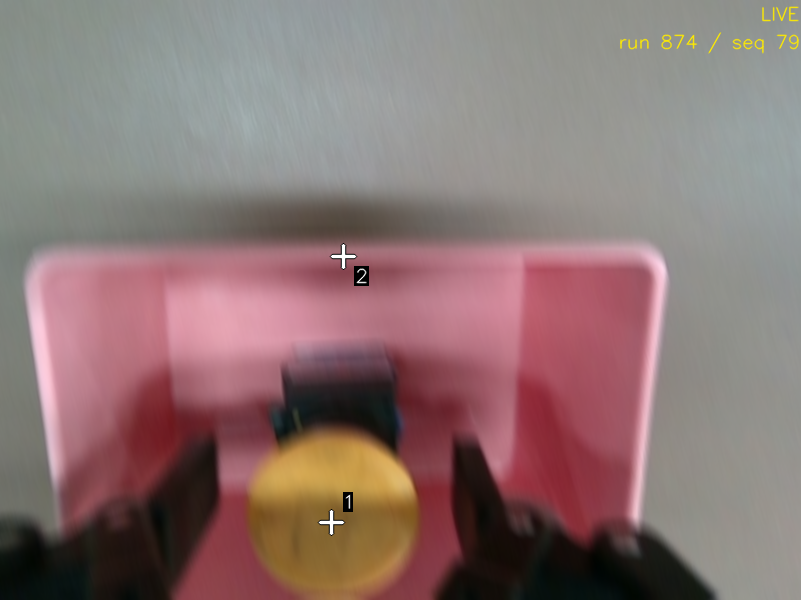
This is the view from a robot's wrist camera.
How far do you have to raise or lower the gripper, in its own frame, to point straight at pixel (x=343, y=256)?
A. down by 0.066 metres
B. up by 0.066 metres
B
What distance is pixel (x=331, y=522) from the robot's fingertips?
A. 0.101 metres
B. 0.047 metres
B
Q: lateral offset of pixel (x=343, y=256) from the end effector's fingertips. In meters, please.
Right by 0.003 metres
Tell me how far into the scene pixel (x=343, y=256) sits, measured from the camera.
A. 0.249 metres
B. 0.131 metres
B
